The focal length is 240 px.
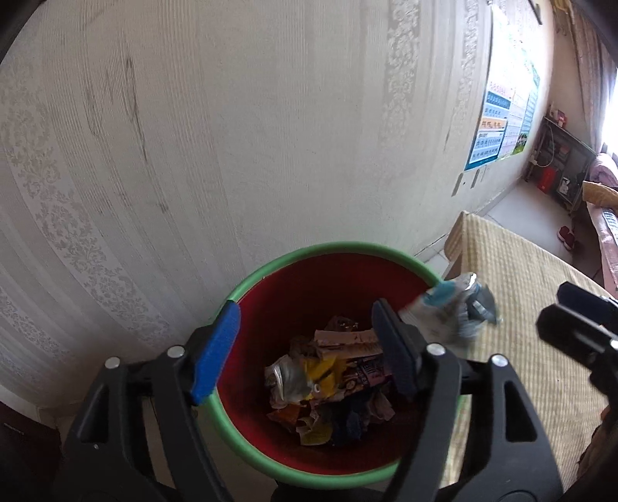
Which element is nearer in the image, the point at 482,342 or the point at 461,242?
the point at 482,342

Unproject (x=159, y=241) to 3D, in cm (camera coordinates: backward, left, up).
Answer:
(-27.3, 19.7, 0.3)

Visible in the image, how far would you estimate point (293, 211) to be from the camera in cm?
36.8

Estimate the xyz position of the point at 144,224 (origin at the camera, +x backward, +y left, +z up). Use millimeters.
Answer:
(-248, 204, 23)

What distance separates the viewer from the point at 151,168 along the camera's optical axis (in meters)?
0.215

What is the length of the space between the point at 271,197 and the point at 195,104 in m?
0.167

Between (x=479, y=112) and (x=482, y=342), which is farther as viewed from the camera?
(x=479, y=112)

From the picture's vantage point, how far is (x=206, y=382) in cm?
6.8

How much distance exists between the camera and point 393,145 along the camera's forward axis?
0.389 metres

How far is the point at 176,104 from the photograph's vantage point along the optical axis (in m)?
0.187

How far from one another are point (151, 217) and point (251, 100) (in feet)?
0.606

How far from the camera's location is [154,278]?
0.987ft

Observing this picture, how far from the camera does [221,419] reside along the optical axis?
0.426ft

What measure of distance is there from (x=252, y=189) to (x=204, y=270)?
149 mm

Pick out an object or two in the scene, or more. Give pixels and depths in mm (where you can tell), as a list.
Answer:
- yellow checked cloth [521,308]
- yellow wrapper [326,372]: 281 mm
- patterned wall [231,135]: 243 mm
- blue-and-white wrapper [455,312]

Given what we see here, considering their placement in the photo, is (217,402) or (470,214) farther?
(470,214)

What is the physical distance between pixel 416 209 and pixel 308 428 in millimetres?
559

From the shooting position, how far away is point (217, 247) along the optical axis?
1.093 feet
